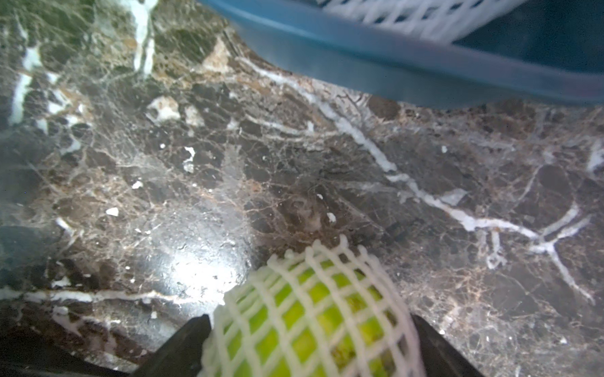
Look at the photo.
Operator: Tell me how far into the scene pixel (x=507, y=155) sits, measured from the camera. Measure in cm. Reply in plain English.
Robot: Close to 12.0 cm.
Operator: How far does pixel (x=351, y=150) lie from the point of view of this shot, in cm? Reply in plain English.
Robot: I'd estimate 12.0 cm.
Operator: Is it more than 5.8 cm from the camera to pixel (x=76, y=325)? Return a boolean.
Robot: true
